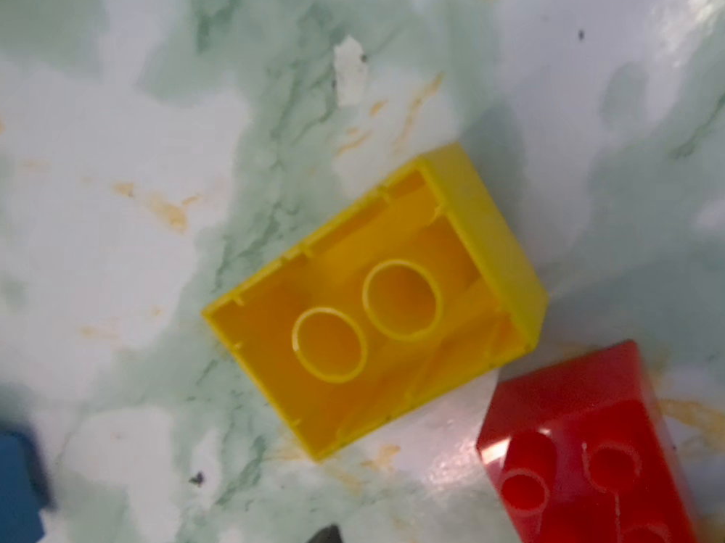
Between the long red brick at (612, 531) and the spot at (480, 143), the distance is 2.7 inches.
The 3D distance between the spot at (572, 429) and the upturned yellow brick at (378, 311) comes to 1.4 inches.
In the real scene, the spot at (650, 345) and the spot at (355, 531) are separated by 3.5 inches, point to point.
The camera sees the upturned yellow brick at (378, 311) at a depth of 3.2 inches.
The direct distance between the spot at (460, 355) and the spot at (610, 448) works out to 1.1 inches.
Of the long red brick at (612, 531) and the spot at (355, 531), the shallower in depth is the long red brick at (612, 531).
